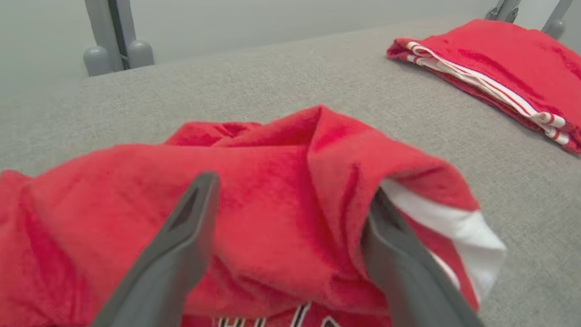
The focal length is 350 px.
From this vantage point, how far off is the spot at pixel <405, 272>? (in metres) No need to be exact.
0.07 m.

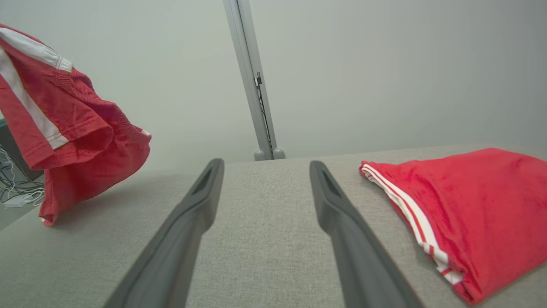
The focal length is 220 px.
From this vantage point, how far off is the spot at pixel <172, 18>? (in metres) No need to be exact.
0.63 m.

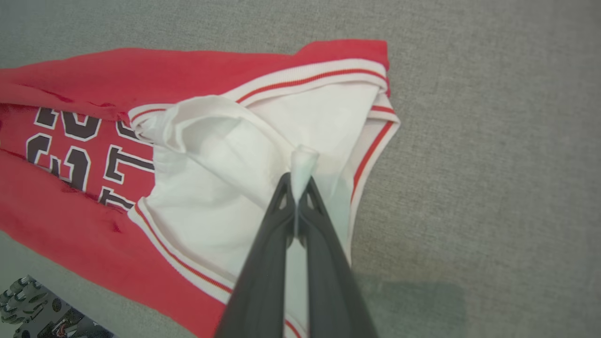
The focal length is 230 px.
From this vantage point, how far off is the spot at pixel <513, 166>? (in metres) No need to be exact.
0.13 m.

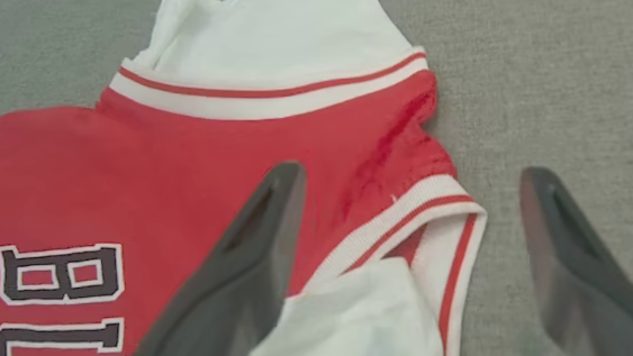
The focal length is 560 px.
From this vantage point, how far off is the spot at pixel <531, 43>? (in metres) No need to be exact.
0.23 m.

